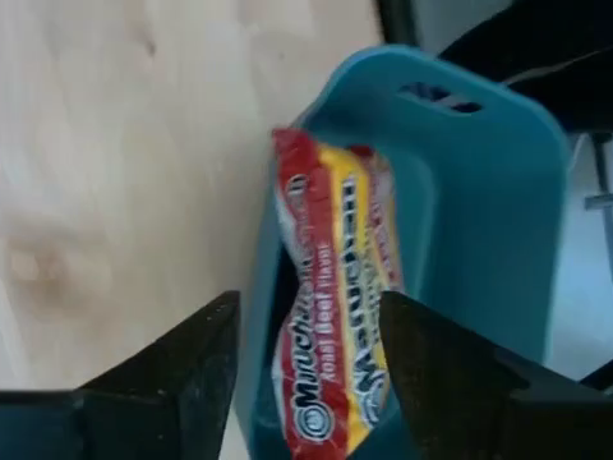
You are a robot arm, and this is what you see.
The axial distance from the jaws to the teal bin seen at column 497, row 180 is 13.6cm.
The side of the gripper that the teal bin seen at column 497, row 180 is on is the right.
